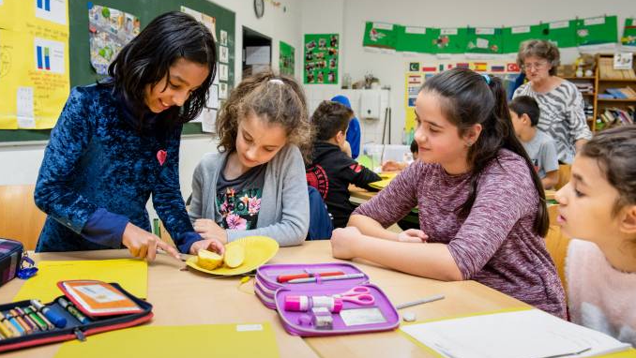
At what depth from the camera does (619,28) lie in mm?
6396

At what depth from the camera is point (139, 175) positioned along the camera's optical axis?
1.37 m

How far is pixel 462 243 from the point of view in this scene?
1.14 meters

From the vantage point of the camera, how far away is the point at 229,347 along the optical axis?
2.48ft

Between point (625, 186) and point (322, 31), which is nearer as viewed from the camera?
point (625, 186)

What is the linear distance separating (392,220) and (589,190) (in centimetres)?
68

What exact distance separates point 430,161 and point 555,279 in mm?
448

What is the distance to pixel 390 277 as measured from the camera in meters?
1.14

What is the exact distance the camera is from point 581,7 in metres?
6.53

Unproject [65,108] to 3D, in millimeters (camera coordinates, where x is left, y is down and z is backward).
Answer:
(633, -177, -1220)

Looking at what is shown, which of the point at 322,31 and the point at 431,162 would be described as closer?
the point at 431,162

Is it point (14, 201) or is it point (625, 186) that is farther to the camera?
point (14, 201)

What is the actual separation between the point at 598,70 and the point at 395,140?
278cm

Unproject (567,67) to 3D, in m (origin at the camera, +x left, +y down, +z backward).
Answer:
(-3.30, -1.47, -6.38)

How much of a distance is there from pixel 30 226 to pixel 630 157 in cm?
189

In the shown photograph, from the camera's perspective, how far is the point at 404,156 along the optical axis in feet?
14.0

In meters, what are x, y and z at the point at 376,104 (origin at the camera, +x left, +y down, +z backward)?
(-0.84, -1.06, -6.90)

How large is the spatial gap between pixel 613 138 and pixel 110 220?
1113 mm

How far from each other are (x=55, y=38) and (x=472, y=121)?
228 centimetres

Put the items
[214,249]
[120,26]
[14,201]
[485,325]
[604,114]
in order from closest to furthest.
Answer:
[485,325], [214,249], [14,201], [120,26], [604,114]

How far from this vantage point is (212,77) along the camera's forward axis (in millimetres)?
1385

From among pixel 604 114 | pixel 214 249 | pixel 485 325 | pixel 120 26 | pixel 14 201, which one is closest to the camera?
pixel 485 325

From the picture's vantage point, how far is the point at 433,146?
51.1 inches
